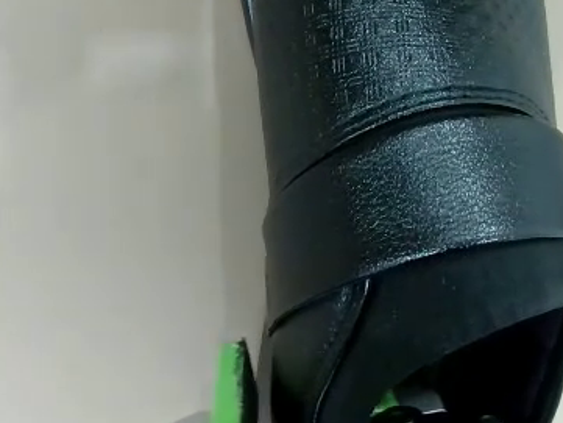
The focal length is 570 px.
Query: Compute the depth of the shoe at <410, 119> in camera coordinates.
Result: Its depth is about 3.8 inches.
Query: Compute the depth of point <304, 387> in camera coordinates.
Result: Its depth is about 4.0 inches.
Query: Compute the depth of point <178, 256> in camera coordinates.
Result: Its depth is about 7.2 inches.
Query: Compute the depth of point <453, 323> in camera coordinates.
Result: Its depth is about 3.6 inches.
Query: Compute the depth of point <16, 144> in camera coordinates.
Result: Its depth is about 6.2 inches.
